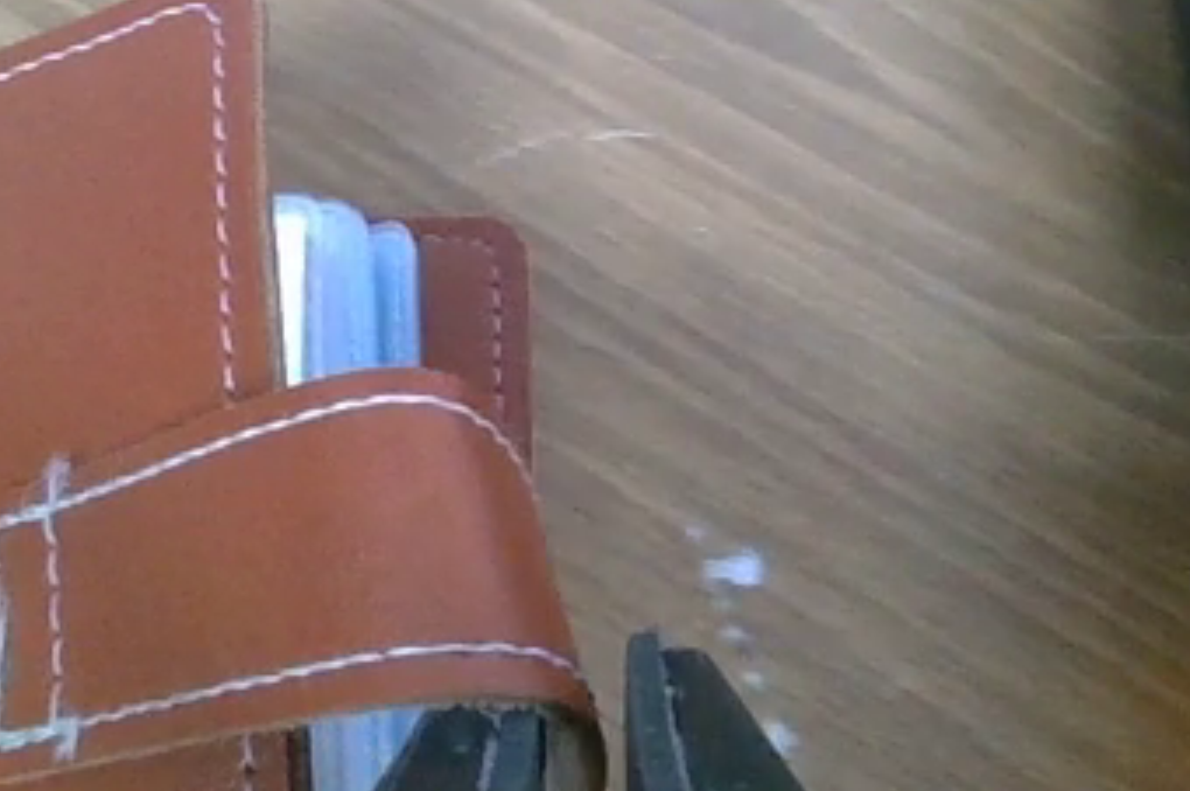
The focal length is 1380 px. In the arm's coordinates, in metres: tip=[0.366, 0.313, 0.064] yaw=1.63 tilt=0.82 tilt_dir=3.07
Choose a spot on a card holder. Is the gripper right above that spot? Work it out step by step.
Card holder: pixel (26, 568)
Spot straight below the gripper: (586, 731)
Offset right in the image ≈ -0.040 m
Offset up in the image ≈ 0.011 m
Image right, in the arm's axes = (cos(yaw), sin(yaw)) = (cos(1.63), sin(1.63)) = (-0.059, 0.998)
Image up, in the arm's axes = (-sin(yaw), cos(yaw)) = (-0.998, -0.059)
Move = offset right · image right + offset up · image up = -0.040 · (-0.059, 0.998) + 0.011 · (-0.998, -0.059) = (-0.009, -0.041) m
Goal = tip + move = (0.366, 0.313) + (-0.009, -0.041) = (0.357, 0.272) m
Distance to move = √((-0.009)² + (-0.041)²) = 0.042 m
Lined up (within 0.02 m)? 0.042 ≥ 0.02, so no
